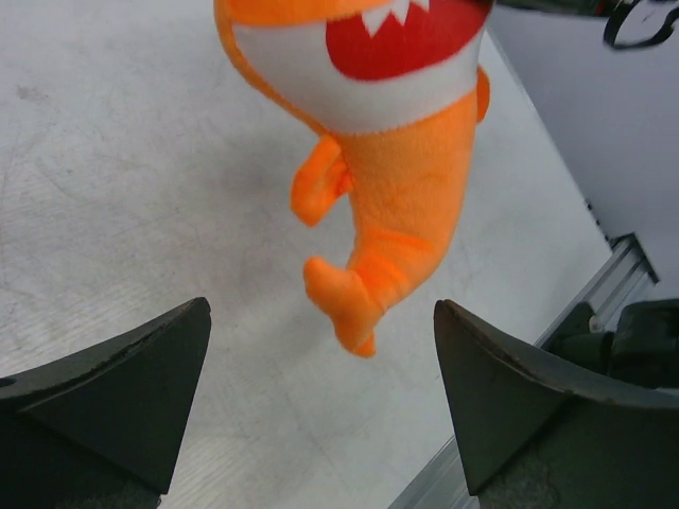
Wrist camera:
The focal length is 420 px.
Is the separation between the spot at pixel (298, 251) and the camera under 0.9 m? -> Yep
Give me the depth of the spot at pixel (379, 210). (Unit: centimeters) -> About 19.6 cm
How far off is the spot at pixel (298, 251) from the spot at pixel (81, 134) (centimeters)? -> About 19.8 cm
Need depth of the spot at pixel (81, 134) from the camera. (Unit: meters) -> About 0.322 m
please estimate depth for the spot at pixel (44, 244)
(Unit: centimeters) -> About 29.1 cm
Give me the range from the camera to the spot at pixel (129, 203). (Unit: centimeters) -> About 32.6 cm
